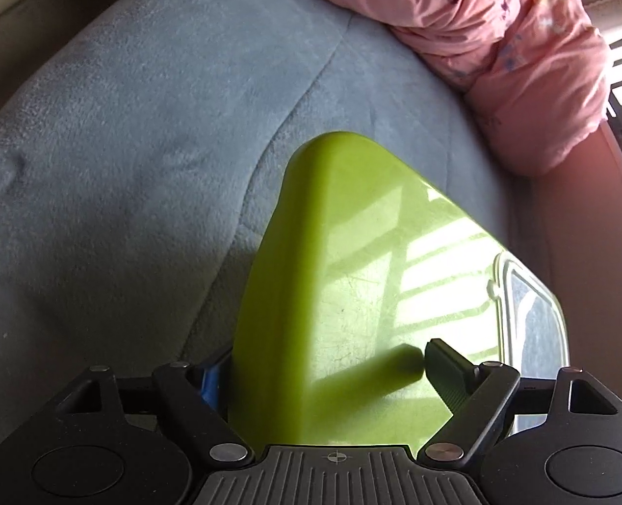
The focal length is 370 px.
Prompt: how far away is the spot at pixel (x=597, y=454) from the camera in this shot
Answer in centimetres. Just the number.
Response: 4.8

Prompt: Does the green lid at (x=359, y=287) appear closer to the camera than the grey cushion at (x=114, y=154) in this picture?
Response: yes

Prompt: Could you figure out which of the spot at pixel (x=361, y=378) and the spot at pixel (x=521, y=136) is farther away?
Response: spot at pixel (x=521, y=136)

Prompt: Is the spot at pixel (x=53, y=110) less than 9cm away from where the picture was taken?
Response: no

